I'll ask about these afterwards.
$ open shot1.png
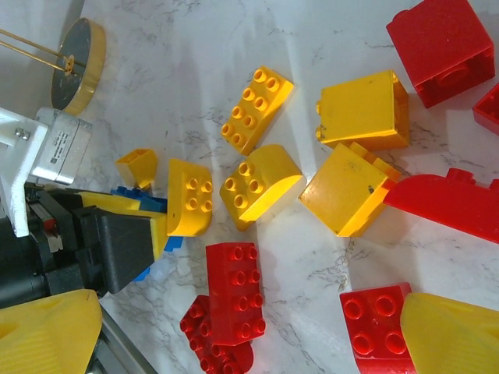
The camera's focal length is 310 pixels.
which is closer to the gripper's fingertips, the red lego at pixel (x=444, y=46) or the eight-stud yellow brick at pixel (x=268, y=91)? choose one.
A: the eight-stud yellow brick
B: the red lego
B
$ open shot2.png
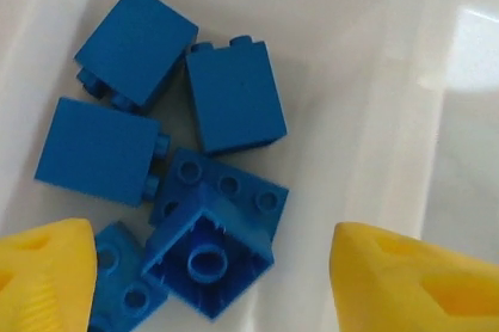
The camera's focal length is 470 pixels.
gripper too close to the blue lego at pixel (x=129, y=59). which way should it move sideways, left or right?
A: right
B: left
A
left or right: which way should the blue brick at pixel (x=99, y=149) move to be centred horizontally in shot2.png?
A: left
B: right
B
